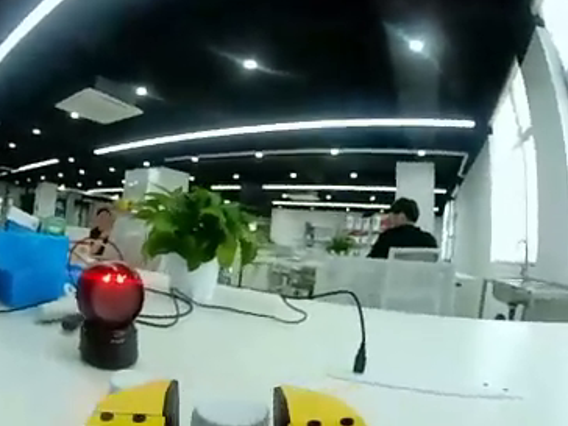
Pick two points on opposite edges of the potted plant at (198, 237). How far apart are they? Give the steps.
Physical size ≈ 25.4 cm
Edge pixels: (159, 193), (223, 265)
Size in pixels = √((223 - 159)² + (265 - 193)²) = 96 px
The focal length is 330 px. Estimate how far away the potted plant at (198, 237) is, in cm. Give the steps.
Depth = focal length × physical size / size in pixels = 330 × 25.4 / 96 = 87.3 cm
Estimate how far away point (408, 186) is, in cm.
486.5
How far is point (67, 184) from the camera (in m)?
5.094
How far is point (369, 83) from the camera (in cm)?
312.6
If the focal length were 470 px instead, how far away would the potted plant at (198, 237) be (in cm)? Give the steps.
Depth = focal length × physical size / size in pixels = 470 × 25.4 / 96 = 124.4 cm
